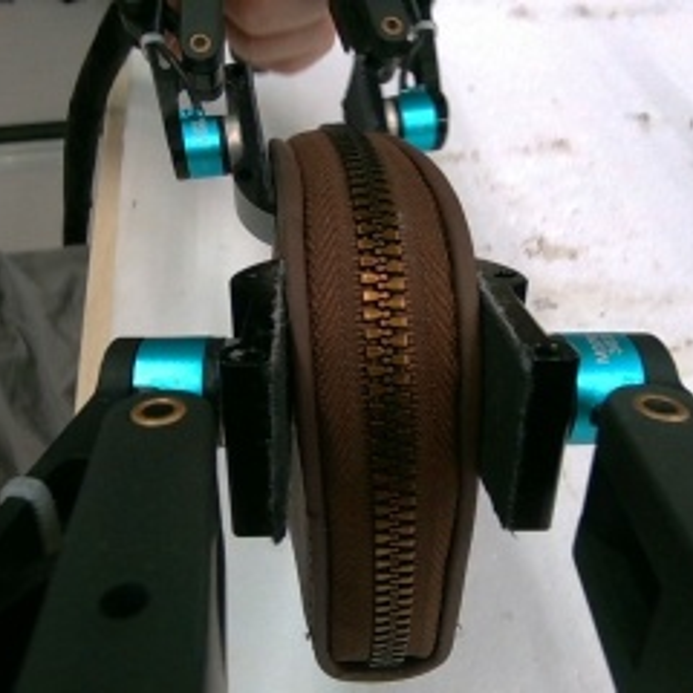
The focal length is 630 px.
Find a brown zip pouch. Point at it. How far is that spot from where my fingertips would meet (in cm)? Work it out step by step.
Where the fingertips would meet: at (372, 382), depth ≈ 11.2 cm
Brown zip pouch: at (371, 226), depth ≈ 9.3 cm
Forward = object depth - fingertip depth = 9.3 - 11.2 = -1.9 cm
Right of the fingertips ≈ -0.2 cm
Down from the fingertips ≈ -2.4 cm
Total distance = √(forward² + right² + down²) = √((-1.9)² + (-0.2)² + (-2.4)²) = 3.1 cm
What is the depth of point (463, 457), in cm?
9.4
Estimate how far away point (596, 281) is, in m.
0.242
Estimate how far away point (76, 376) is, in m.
0.327
